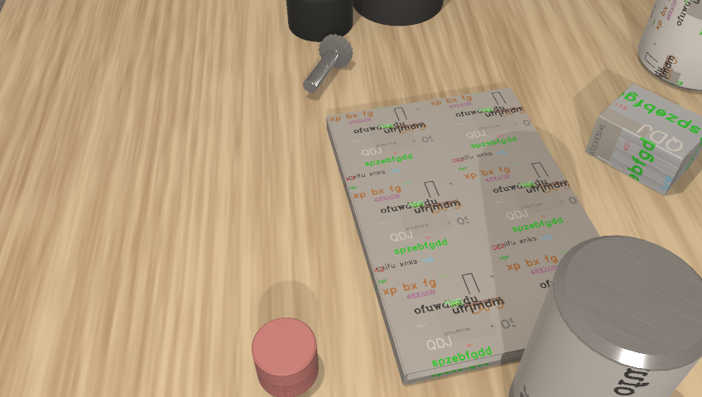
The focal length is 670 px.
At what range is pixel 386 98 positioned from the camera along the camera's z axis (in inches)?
21.46

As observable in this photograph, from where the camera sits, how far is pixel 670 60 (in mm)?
536

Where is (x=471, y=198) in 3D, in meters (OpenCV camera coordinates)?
(0.082, 0.000, 0.456)

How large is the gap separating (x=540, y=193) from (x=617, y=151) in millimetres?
72

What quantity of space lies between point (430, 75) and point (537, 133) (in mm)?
113

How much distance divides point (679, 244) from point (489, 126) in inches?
6.05

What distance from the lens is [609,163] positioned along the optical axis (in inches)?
19.35

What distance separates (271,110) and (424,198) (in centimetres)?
15.7

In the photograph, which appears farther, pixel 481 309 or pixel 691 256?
pixel 691 256

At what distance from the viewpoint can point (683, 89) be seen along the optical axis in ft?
1.805

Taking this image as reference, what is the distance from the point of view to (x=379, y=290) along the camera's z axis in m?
0.408

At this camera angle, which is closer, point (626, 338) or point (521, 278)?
point (626, 338)

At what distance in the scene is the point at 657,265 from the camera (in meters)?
0.285

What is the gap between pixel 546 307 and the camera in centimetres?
29.3

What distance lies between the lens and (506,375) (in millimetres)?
384

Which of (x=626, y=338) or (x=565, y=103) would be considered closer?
(x=626, y=338)

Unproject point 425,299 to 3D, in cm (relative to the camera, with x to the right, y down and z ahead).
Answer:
(4.5, 6.1, 40.2)
